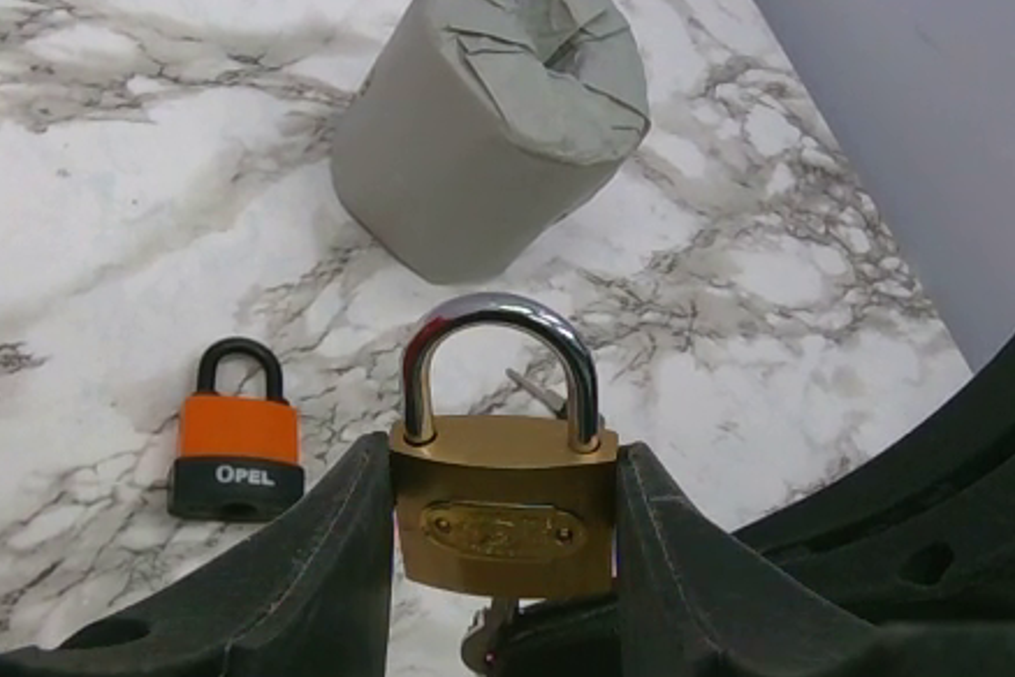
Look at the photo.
> depth from camera for the orange padlock at [235, 474]
32cm.
> width of the orange padlock at [235, 474]?
4cm.
> Quick one: is the brass padlock at [504, 497] under 1.6cm wide? Answer yes or no.
No.
